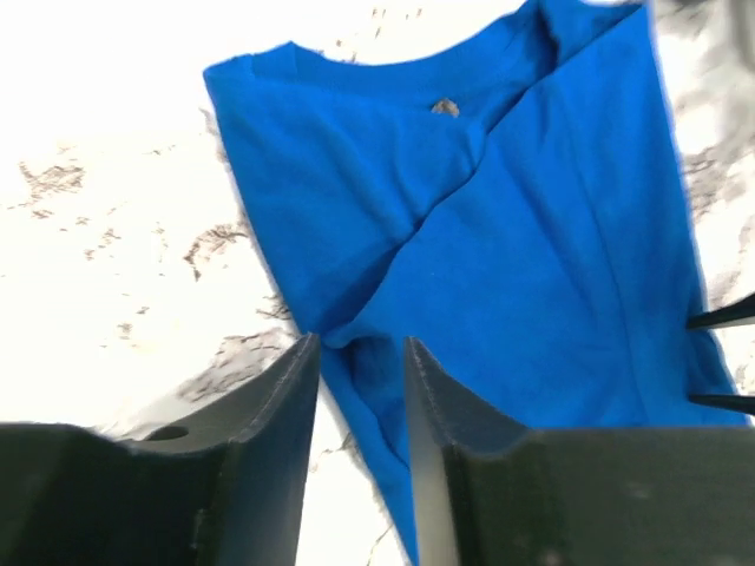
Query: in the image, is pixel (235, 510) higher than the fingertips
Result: no
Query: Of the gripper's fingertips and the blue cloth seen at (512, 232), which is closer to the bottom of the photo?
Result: the gripper's fingertips
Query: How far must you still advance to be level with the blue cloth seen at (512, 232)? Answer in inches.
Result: 3.1in
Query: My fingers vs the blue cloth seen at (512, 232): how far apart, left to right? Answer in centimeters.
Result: 6.9cm right
